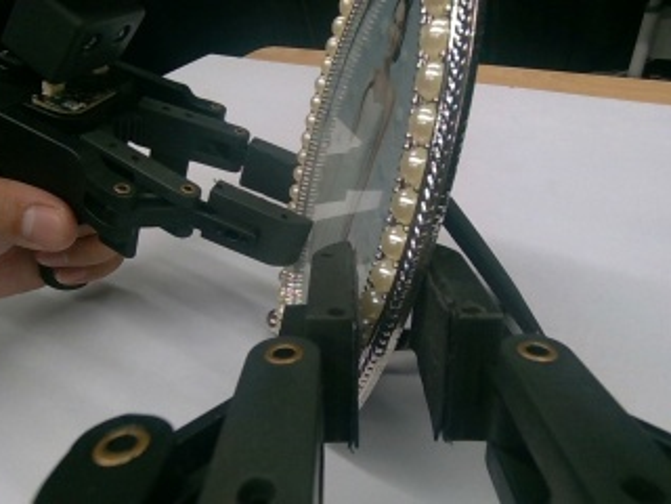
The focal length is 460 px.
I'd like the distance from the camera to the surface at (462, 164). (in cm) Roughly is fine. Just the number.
32
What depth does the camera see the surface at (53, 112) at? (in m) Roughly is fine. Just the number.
0.17
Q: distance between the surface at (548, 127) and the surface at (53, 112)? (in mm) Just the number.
319
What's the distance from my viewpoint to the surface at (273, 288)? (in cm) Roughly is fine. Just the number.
25
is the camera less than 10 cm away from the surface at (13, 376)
no
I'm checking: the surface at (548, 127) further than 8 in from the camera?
yes
